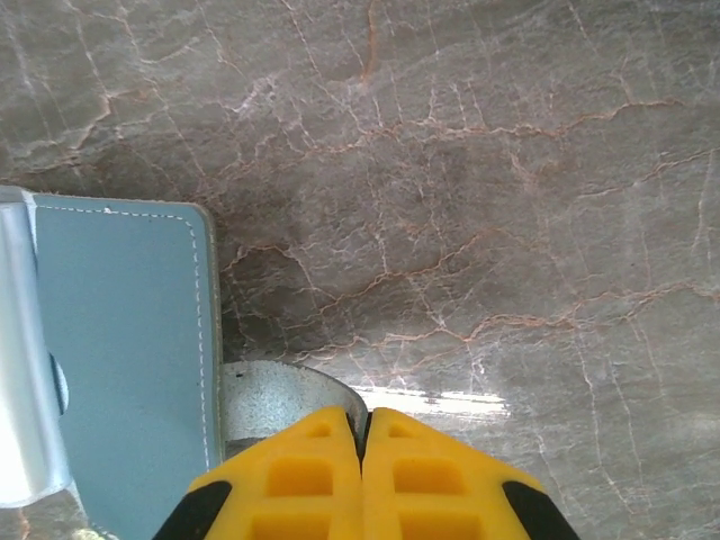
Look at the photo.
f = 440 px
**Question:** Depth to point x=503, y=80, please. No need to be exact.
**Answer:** ~117mm

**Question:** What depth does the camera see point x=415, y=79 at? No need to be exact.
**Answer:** ~119mm

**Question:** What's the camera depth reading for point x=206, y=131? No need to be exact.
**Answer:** ~128mm

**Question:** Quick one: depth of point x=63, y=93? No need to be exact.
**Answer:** ~130mm

